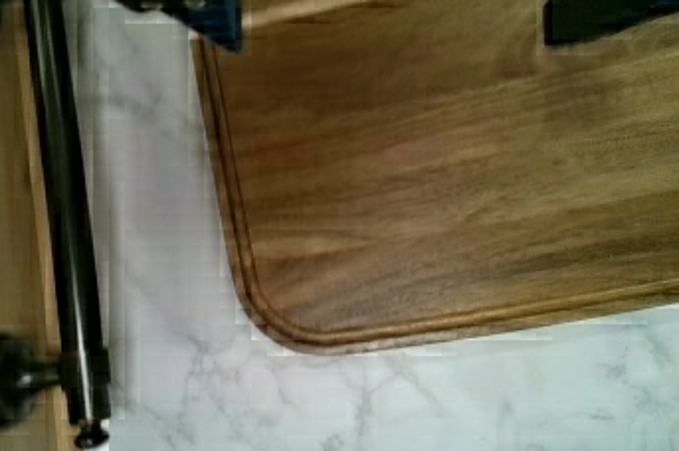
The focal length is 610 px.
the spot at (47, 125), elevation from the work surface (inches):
3.5
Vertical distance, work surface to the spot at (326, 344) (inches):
0.7
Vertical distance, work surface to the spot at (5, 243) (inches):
2.7
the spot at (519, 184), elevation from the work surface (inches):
0.6
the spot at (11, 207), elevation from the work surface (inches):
2.4
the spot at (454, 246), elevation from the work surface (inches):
0.6
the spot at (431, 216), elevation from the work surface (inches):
0.6
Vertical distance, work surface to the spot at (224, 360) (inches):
0.0
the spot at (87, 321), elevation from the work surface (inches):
3.5
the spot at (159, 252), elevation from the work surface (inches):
0.0
